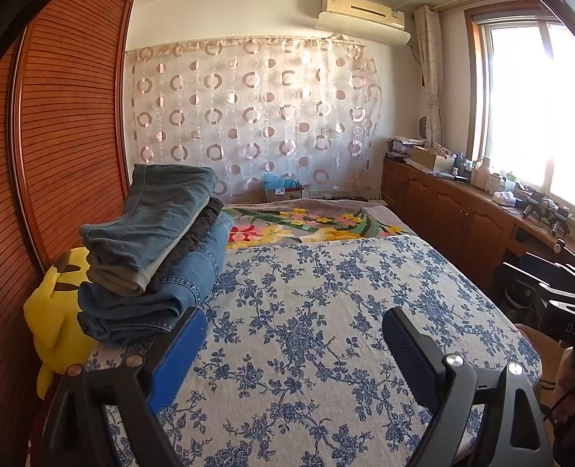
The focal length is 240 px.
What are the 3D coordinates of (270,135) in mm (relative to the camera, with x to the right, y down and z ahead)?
(-146, -847, 1963)

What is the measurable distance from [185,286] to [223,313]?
99mm

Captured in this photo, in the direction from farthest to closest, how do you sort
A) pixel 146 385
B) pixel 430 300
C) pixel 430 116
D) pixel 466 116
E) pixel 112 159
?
pixel 430 116, pixel 466 116, pixel 112 159, pixel 430 300, pixel 146 385

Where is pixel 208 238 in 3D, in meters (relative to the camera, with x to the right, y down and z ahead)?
(-0.121, 0.008, 0.356)

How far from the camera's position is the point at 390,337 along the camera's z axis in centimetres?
9.4

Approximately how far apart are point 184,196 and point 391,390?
14.38 inches

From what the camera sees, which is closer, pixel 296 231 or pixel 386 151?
pixel 296 231

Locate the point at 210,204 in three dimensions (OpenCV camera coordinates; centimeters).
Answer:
(-12.9, -5.0, 39.3)

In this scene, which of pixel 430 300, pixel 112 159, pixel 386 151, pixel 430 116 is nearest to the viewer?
pixel 430 300

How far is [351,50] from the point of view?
1659 mm

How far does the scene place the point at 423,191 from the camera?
65.57 inches

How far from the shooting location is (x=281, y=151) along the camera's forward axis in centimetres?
203.8

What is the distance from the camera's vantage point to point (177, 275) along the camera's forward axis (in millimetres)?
263

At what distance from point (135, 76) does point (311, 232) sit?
204.5 centimetres

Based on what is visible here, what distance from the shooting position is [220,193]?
6.856 feet

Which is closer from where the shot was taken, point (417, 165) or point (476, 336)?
point (476, 336)

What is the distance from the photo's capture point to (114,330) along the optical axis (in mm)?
233

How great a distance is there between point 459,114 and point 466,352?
6.967 ft

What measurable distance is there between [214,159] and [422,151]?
1.748 meters

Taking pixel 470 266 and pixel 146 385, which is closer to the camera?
pixel 146 385

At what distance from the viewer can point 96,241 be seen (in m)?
0.220

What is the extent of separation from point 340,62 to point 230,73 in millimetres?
953

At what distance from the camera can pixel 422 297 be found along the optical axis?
0.356 metres
